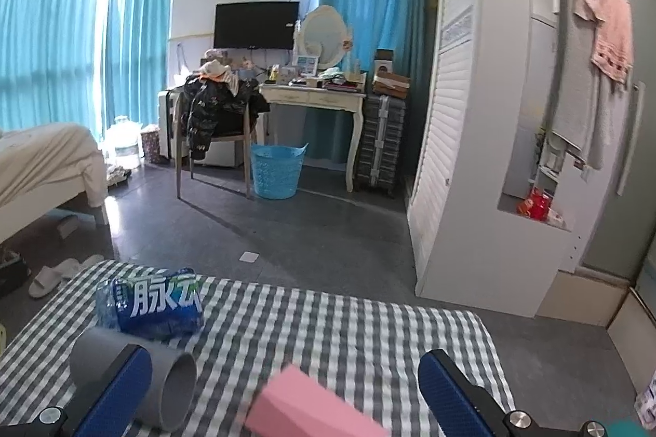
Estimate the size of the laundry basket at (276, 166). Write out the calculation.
Physical size: about 29.7 cm
Edge pixels: (252, 171), (300, 172)
Size in the image = sqrt((300 - 252)^2 + (172 - 171)^2) = 48 px
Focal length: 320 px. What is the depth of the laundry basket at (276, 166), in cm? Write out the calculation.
Depth = focal length * physical size / size in the image = 320 * 29.7 / 48 = 198.0 cm
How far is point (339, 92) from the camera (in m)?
1.902
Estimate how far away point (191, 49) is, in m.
2.417
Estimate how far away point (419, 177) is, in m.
1.716
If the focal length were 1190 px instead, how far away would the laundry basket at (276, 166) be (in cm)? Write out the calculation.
Depth = focal length * physical size / size in the image = 1190 * 29.7 / 48 = 736.3 cm
